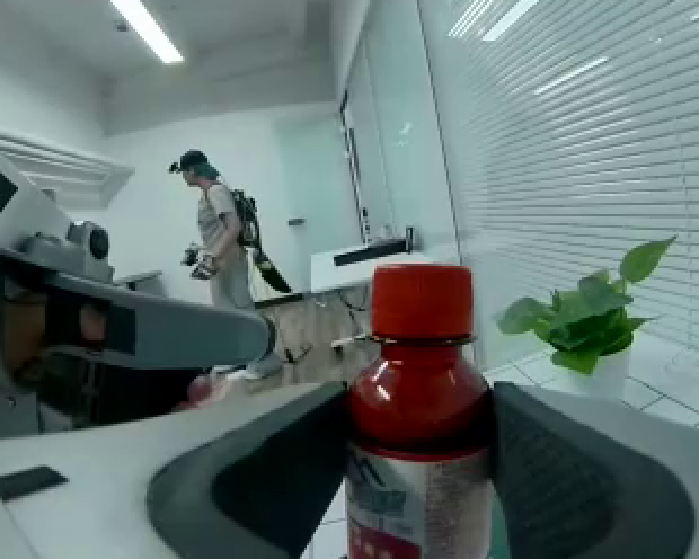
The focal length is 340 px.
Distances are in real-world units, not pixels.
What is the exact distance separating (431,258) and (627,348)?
1.42m

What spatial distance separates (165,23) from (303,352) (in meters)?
3.71

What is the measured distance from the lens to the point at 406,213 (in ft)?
6.69

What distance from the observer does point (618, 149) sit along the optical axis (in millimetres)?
463

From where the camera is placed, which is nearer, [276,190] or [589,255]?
[589,255]

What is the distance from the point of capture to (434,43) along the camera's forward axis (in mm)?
1115

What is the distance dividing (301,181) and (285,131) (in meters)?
0.67

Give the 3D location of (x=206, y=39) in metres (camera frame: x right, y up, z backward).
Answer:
(-1.895, 2.830, -3.522)

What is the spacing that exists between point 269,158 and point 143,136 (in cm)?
176.7

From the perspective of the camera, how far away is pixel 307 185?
4161 mm

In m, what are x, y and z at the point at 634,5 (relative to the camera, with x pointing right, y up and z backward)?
(0.451, 0.437, -0.318)

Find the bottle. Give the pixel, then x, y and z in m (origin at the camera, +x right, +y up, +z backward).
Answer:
(422, 467), at (0.018, -0.051, -0.086)

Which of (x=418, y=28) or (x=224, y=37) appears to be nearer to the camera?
(x=418, y=28)

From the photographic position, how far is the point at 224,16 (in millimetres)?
3103

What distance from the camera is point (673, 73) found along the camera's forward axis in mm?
306

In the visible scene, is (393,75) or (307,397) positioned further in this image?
(393,75)

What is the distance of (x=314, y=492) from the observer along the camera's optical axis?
89mm

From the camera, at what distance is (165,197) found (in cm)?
418.4
